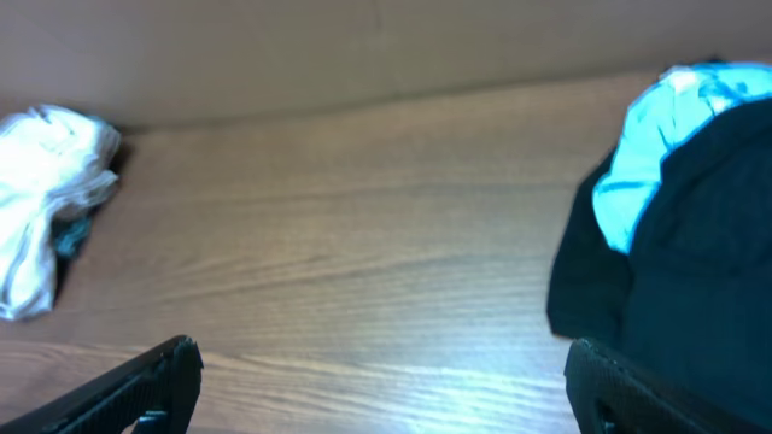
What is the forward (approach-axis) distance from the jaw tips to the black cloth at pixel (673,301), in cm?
around 20 cm
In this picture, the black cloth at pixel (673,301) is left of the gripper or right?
right
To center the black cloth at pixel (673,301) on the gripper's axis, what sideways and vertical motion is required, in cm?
25 cm to the right, then 13 cm down
